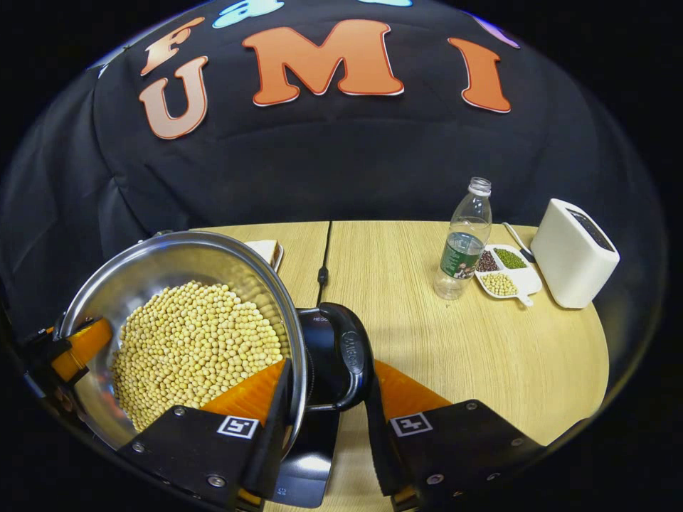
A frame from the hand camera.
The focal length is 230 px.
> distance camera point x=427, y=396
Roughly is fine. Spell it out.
three inches
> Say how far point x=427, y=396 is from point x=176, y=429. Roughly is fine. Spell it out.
four inches
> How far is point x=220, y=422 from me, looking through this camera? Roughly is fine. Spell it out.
two inches
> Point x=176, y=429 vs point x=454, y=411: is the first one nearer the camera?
yep
